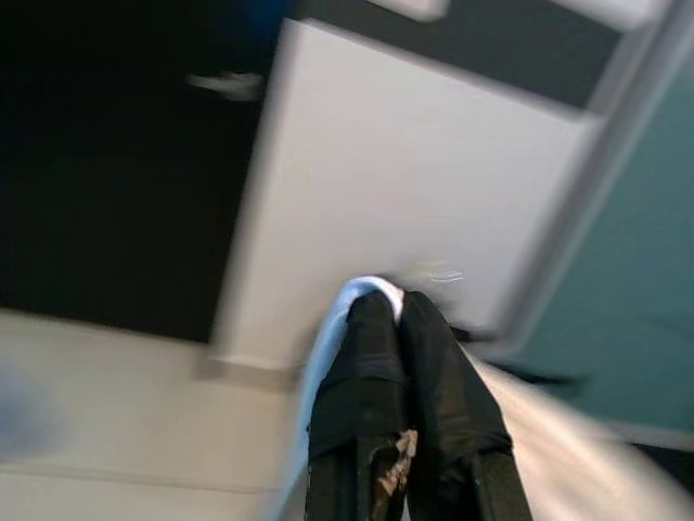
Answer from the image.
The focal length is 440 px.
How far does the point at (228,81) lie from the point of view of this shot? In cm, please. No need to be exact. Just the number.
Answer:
98
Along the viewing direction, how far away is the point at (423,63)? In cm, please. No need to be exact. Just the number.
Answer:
93
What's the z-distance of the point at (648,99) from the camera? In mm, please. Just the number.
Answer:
994
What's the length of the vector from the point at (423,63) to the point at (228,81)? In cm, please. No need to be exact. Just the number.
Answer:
43
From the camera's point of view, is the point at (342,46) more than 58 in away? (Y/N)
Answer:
N
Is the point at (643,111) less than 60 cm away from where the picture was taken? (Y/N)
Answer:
N
